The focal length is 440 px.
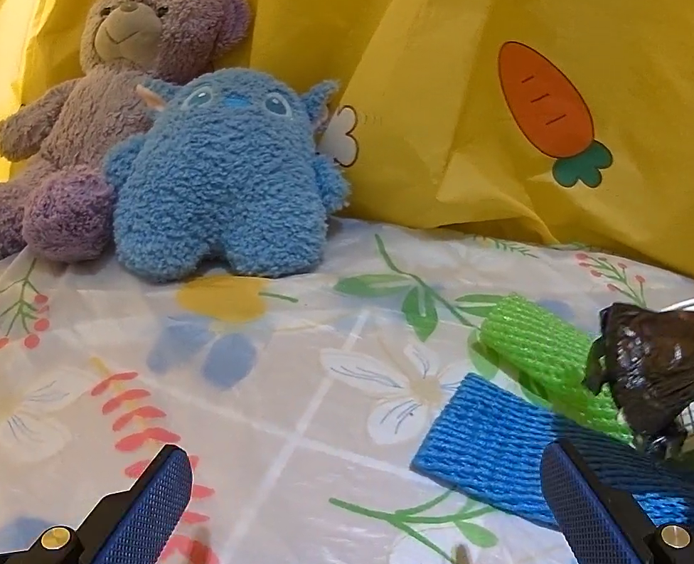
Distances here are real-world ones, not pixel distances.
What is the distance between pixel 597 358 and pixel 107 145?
44.0cm

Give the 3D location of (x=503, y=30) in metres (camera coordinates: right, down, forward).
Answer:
(0.139, -0.235, 0.332)

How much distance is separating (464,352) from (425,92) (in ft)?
0.64

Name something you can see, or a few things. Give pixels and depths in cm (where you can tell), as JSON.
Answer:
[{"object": "yellow carrot-print curtain", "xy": [584, 18], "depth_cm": 31.4}, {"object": "blue plush monster", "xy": [222, 181], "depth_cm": 29.7}, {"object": "blue foam net sleeve", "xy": [513, 444]}, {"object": "purple teddy bear", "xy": [101, 111], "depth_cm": 36.4}, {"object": "floral tablecloth", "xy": [265, 402], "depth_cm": 21.2}]

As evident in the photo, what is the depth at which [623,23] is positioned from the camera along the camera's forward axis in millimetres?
300

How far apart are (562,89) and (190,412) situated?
0.42m

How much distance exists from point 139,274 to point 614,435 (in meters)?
0.33

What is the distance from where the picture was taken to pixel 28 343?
0.706 feet

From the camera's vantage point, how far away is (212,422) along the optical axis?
19.6cm

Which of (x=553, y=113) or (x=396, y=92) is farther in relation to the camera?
(x=553, y=113)

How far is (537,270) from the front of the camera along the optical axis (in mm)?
357

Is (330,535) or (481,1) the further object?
(481,1)

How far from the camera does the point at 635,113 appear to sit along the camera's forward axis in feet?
1.09

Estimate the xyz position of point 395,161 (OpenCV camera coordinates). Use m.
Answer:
(0.039, -0.099, 0.347)

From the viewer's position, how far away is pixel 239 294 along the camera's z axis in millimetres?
291

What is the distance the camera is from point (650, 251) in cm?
37.4

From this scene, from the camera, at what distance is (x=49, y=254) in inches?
11.15

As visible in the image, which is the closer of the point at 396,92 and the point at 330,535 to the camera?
the point at 330,535
